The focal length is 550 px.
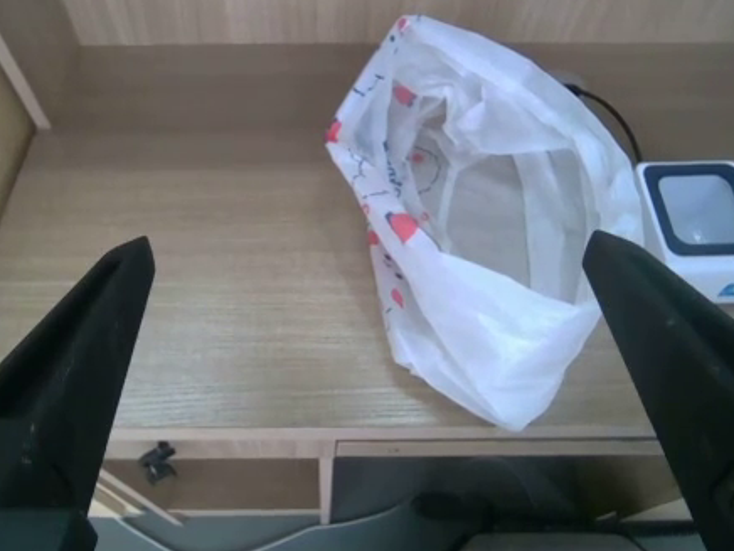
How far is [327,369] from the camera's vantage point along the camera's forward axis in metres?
0.44

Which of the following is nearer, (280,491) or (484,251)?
(484,251)

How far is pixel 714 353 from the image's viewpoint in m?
0.10

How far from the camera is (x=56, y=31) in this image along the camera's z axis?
576 millimetres

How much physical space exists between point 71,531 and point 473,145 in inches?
21.23

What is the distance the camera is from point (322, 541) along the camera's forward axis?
40.17 inches

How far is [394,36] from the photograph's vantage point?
0.49 metres

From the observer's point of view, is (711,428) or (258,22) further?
(258,22)

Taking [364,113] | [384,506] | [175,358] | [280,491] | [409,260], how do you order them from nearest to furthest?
1. [409,260]
2. [175,358]
3. [364,113]
4. [280,491]
5. [384,506]

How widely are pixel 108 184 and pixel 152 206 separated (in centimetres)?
5.5

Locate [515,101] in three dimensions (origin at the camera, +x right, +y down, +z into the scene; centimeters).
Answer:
(14.0, -16.3, 54.2)

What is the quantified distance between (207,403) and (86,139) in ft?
1.07

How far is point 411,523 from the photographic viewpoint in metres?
1.05

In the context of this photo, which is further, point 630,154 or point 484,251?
point 630,154

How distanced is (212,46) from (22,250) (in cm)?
33.3

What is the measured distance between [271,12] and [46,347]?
2.045 ft

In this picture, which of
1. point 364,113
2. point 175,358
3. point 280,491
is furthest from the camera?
point 280,491

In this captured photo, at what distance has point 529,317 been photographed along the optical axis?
354mm

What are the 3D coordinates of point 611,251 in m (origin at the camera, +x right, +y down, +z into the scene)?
(0.052, -0.005, 0.123)

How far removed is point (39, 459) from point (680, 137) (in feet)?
2.28

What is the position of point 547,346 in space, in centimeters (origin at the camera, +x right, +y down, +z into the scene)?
(11.6, 4.6, 37.1)

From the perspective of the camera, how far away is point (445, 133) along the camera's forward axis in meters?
0.57

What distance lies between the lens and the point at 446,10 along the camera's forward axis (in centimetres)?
64.5
